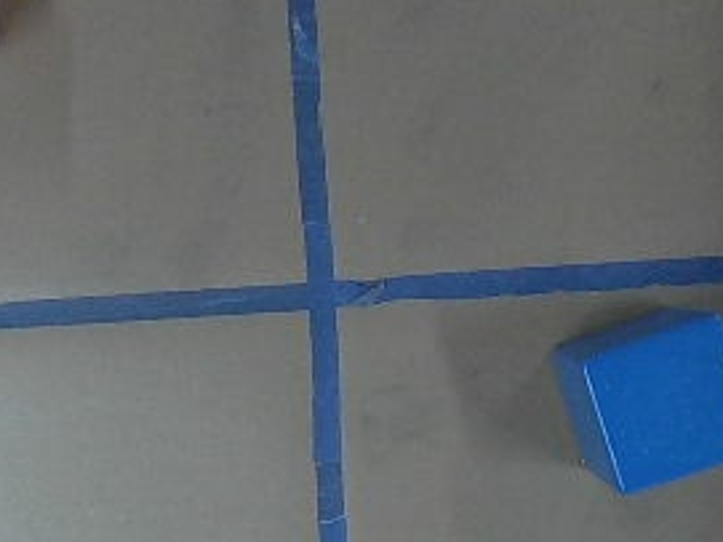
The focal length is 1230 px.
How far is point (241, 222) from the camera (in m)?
0.450
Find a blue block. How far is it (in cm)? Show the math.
Position in the image: (649, 385)
Edge pixels: (632, 323), (683, 477)
Span in the image = sqrt((683 - 632)^2 + (477 - 323)^2) = 162 px
Real span: about 5.5 cm
Distance from the camera = focal length * real span / span in the image = 1230 * 5.5 / 162 = 41.8 cm
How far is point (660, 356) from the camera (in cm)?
40.9
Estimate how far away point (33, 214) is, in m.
0.450
